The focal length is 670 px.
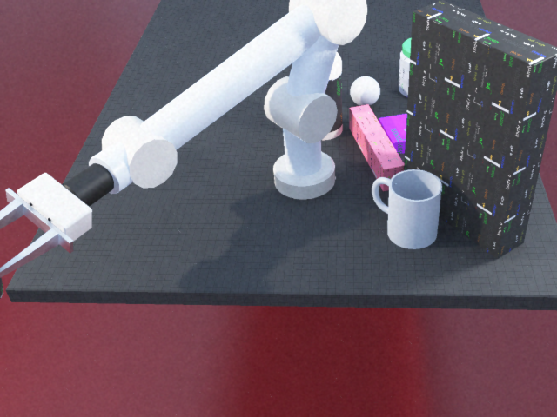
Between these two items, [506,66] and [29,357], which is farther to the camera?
[29,357]

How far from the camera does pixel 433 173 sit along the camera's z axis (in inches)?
39.56

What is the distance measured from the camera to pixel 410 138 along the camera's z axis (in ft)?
3.342

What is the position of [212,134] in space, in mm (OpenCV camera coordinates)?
(-124, -140, 1268)

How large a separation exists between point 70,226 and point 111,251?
189 mm

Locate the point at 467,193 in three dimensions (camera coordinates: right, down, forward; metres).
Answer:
(0.270, -0.022, 0.957)

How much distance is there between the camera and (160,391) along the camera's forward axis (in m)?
1.719

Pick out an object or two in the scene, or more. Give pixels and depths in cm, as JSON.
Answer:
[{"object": "ball", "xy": [365, 91], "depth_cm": 126.3}, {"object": "mug", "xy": [411, 215], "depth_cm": 95.0}, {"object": "box", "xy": [374, 143], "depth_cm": 112.5}]

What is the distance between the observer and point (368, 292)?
36.72 inches

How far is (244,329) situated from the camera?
1854mm

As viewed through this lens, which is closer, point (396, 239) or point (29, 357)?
point (396, 239)

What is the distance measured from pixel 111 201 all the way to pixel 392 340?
3.114ft

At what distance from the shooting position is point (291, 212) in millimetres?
1076

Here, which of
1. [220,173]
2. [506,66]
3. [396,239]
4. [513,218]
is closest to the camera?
[506,66]

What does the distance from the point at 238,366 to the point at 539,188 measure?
38.23 inches

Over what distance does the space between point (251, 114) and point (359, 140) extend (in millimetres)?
238

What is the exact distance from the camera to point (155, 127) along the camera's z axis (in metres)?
0.955

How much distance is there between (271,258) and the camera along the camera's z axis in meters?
0.999
